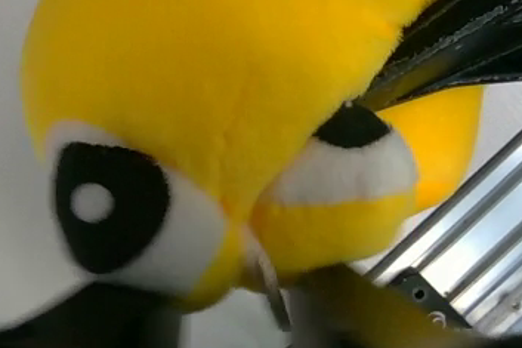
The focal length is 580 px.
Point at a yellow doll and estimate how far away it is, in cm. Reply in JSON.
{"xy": [204, 48], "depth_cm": 9.0}
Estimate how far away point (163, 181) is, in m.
0.09
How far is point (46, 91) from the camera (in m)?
0.10
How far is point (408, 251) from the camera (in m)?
0.38
